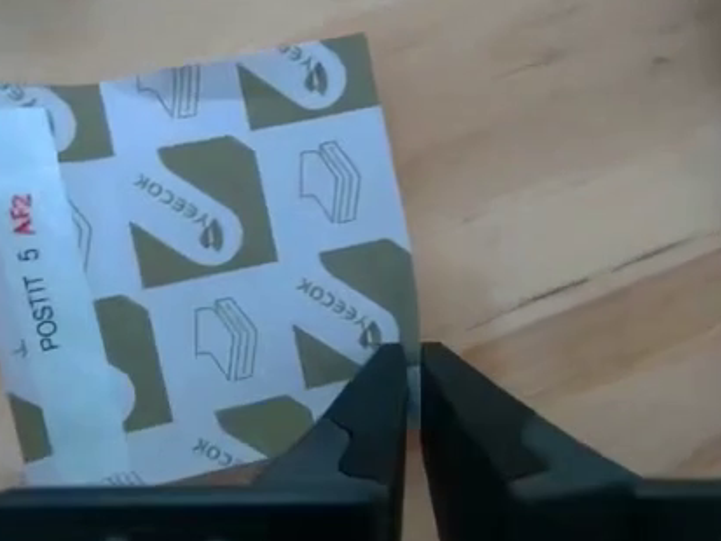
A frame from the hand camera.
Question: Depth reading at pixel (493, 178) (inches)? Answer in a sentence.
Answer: That's 4.7in.

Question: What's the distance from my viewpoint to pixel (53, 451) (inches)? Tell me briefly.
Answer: Around 4.3in.

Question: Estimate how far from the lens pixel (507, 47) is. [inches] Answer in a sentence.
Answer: I'd estimate 4.7in.

